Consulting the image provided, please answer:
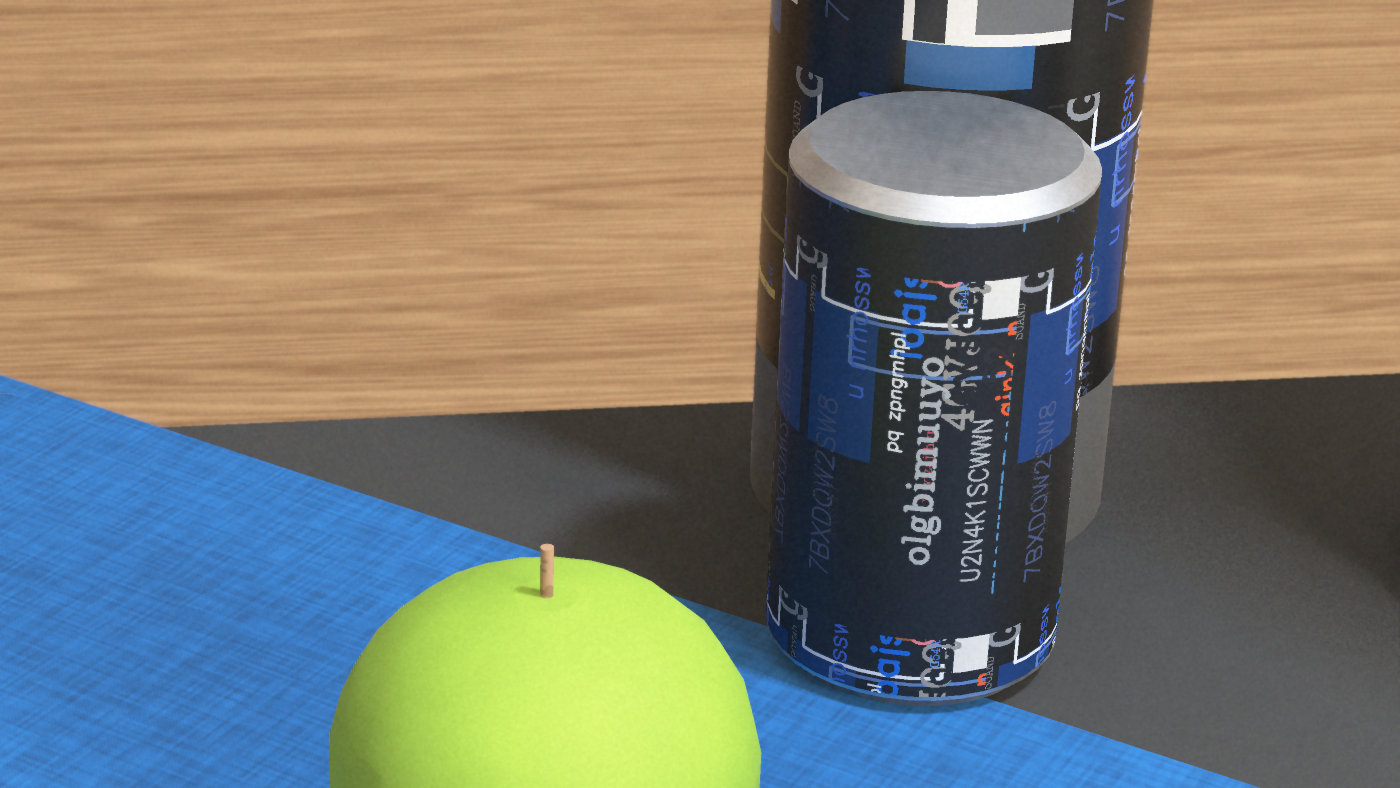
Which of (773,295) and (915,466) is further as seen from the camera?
(773,295)

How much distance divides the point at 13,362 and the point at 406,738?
6.409 feet

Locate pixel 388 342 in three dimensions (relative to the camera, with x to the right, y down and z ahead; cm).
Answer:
(-25.2, -4.2, 249.8)

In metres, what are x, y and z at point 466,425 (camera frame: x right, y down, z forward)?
(-0.060, 0.008, 0.794)

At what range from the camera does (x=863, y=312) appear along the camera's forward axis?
2.092 feet

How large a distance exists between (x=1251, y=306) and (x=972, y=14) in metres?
1.982

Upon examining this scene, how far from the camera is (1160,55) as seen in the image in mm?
3138

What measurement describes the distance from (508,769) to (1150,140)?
2450 mm

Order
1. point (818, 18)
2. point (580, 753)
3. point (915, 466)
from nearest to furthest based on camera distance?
1. point (580, 753)
2. point (915, 466)
3. point (818, 18)

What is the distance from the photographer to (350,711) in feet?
1.873

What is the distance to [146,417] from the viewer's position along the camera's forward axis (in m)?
2.370

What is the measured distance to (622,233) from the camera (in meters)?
2.704

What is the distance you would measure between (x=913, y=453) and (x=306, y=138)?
227.5 centimetres

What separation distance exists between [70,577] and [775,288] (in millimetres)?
178

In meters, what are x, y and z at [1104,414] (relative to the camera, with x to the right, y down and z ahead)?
(0.098, 0.005, 0.748)

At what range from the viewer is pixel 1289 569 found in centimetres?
74.2

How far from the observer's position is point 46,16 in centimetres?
313.3

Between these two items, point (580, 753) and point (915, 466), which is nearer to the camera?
point (580, 753)

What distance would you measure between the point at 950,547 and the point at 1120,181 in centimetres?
10.8

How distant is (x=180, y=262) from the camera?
262.1cm

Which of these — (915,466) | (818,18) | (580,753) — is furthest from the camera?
(818,18)

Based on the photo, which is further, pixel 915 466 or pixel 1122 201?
pixel 1122 201

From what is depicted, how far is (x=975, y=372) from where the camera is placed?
0.639 metres
